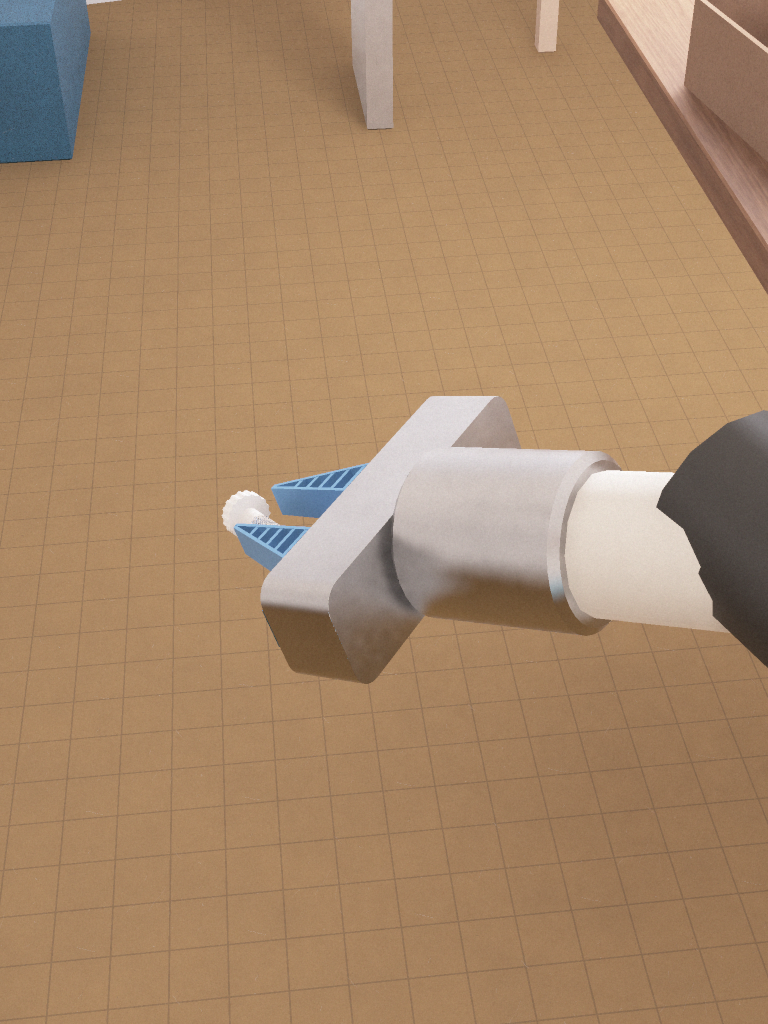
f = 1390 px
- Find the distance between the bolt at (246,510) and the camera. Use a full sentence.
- From the lens, the bolt at (246,510) is about 2 ft away.
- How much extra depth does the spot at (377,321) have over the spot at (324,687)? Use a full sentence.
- Depth-wise, the spot at (377,321) exceeds the spot at (324,687) by 2 ft.
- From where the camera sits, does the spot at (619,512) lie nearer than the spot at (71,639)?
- yes
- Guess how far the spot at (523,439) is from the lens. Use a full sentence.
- The depth of the spot at (523,439) is 6 ft.
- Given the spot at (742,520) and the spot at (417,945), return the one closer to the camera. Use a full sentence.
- Between the spot at (742,520) and the spot at (417,945), the one closer to the camera is the spot at (742,520).
